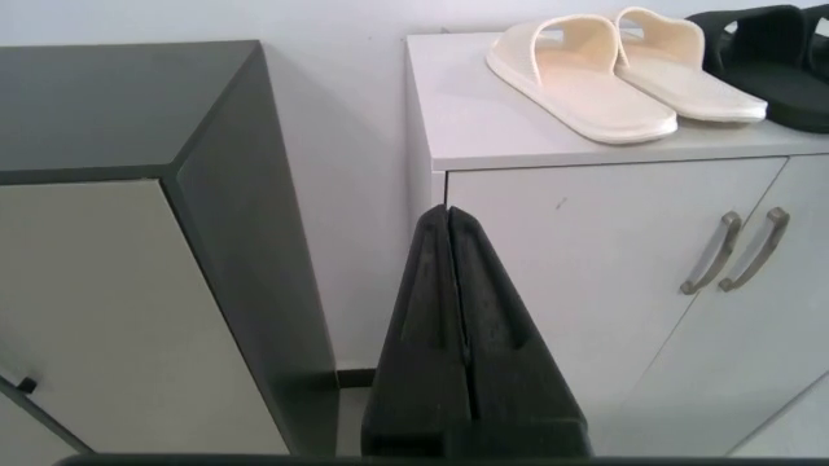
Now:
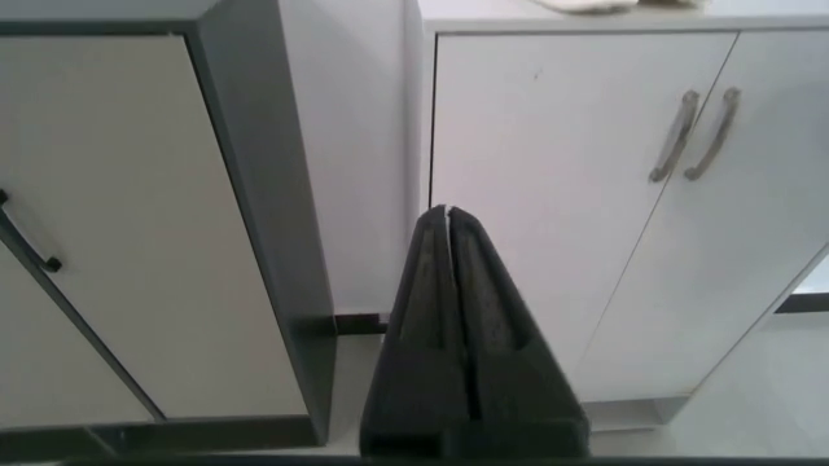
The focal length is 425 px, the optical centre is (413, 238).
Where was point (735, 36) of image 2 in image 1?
[783, 162]
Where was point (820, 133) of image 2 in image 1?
out of view
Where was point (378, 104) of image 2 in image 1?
[381, 173]
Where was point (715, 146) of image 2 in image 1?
[756, 263]
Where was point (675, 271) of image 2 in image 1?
[704, 365]
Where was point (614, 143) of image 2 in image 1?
[643, 260]
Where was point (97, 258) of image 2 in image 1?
[80, 381]
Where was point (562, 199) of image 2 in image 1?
[584, 311]
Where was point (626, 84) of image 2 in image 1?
[658, 209]
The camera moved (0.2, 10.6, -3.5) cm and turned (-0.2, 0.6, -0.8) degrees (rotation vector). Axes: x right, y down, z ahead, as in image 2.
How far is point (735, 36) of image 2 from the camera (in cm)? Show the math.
Match in image 1: (783, 162)
Lens distortion: small
Corrected for the turn = (783, 162) rotated by (0.2, -0.6, 0.8) degrees = (776, 166)
Shift in y = 166 − 36 = 130 px
Pixels from centre = 166 − 238 = -72 px
Depth = (focal length × move down − pixels from centre × move ahead) / shift = (425 × 10.6 − (-72) × (-3.5)) / 130 = (4505 − 252) / 130 = 4253 / 130 = 32.7 cm
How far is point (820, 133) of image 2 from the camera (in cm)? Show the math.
Match in image 1: out of view, so can't triangulate
Estimated depth ≈ 38.6 cm
